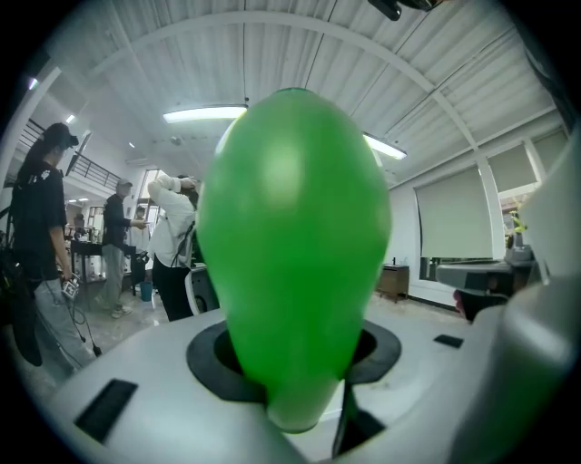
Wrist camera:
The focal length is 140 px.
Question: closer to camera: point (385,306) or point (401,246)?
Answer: Point (385,306) is the nearer one.

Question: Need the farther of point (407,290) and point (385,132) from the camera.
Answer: Point (407,290).

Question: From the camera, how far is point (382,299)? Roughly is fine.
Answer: Its depth is about 2.5 m.

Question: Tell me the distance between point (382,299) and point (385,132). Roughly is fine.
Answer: Best guess: 3.3 m.

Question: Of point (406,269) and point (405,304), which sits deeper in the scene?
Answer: Point (406,269).

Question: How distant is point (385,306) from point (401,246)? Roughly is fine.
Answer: Best guess: 1.5 m.

